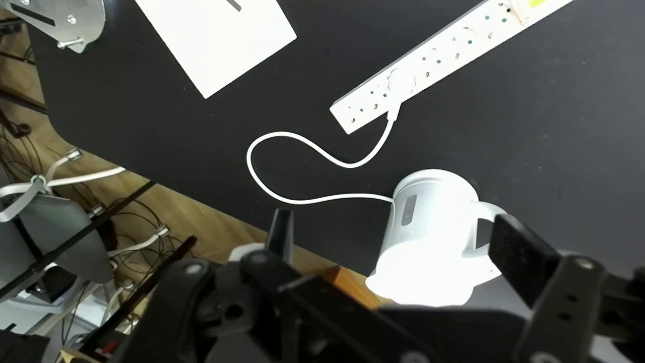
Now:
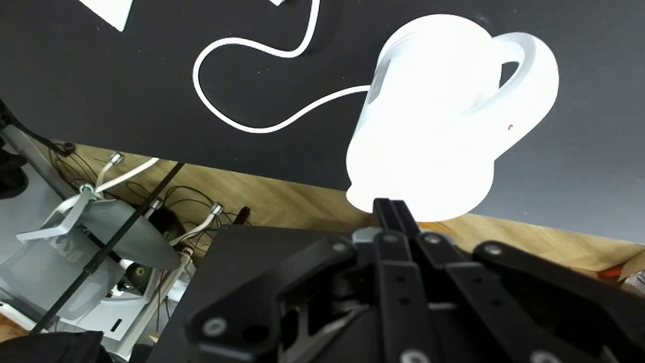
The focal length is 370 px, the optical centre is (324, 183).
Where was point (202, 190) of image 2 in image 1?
[153, 209]
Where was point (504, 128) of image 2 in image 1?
[486, 271]
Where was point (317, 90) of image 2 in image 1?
[340, 186]
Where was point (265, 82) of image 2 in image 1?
[307, 169]
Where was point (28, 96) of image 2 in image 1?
[78, 109]
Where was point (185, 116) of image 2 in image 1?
[224, 170]
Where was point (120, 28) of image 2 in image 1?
[205, 96]
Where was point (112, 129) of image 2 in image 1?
[147, 158]
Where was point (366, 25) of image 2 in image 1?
[398, 161]
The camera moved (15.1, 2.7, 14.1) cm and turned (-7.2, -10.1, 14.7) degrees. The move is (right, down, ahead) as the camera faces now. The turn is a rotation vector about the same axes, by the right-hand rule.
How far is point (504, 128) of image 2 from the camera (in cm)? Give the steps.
In image 1: (486, 271)
Lens distortion: small
Corrected for the turn = (486, 271) rotated by (7.2, 10.1, -14.7) degrees = (580, 174)
Disparity in x = 580 - 504 = 76 px
Pixels from centre = 580 - 324 = 256 px
Depth = (focal length * move right - pixels from centre * move ahead) / disparity = (370 * 15.1 - 256 * 14.1) / 76 = (5587 - 3609.6) / 76 = 1977.4 / 76 = 26.0 cm
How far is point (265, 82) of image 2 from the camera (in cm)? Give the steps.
In image 1: (307, 169)
Lens distortion: small
Corrected for the turn = (307, 169) rotated by (7.2, 10.1, -14.7) degrees = (363, 119)
Disparity in x = 363 - 265 = 98 px
Pixels from centre = 363 - 324 = 39 px
Depth = (focal length * move right - pixels from centre * move ahead) / disparity = (370 * 15.1 - 39 * 14.1) / 98 = (5587 - 549.9) / 98 = 5037.1 / 98 = 51.4 cm
